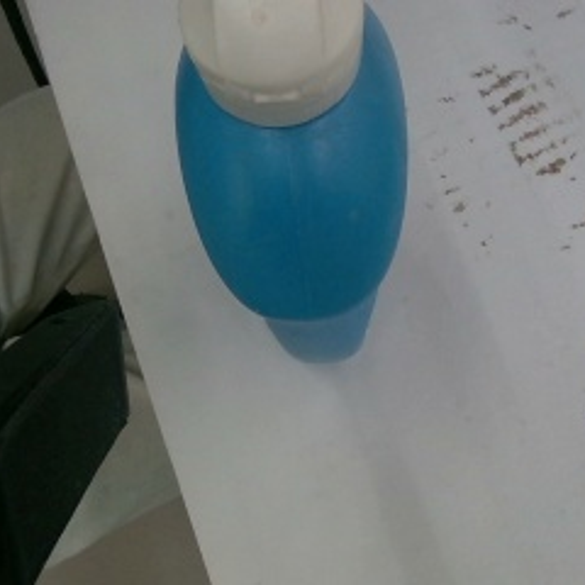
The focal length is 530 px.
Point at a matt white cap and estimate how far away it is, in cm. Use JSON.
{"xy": [276, 49], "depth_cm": 8.6}
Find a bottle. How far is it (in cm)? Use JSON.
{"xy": [288, 88], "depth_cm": 9.1}
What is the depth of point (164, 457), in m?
0.403
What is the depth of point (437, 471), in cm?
25.2
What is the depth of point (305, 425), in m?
0.260
